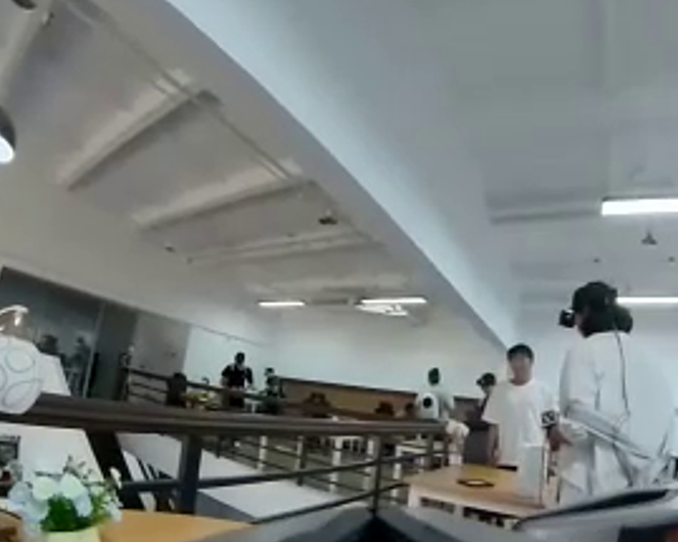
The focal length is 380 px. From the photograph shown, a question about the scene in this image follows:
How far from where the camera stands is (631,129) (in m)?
2.327

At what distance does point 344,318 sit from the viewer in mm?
5390

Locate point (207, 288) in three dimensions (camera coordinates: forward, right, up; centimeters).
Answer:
(555.2, -195.1, -23.6)

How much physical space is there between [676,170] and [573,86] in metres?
1.280

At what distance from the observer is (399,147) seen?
2125 mm

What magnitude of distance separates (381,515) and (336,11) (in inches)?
82.00

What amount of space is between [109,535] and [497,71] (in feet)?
9.487

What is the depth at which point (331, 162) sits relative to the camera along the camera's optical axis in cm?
162.1

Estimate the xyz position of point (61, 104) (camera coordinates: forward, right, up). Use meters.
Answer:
(3.022, -2.521, 1.578)

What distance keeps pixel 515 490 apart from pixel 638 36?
8.645ft

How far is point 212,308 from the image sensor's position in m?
5.481

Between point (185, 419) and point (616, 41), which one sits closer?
point (185, 419)

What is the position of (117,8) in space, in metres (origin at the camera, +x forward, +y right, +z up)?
(0.971, -0.664, 0.799)

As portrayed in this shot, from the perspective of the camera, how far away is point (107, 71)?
269.1 cm

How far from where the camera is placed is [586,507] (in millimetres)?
165

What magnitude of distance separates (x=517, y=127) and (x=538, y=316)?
2.931 metres

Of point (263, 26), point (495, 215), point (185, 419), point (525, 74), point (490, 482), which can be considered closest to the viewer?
point (185, 419)

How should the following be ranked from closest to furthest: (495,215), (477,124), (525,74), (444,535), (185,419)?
1. (444,535)
2. (185,419)
3. (525,74)
4. (477,124)
5. (495,215)

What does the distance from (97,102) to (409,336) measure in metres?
4.426

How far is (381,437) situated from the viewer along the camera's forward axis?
1.767 meters

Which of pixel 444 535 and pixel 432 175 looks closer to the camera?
pixel 444 535

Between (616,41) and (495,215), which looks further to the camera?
(495,215)

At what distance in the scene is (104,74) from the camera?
2.715 meters
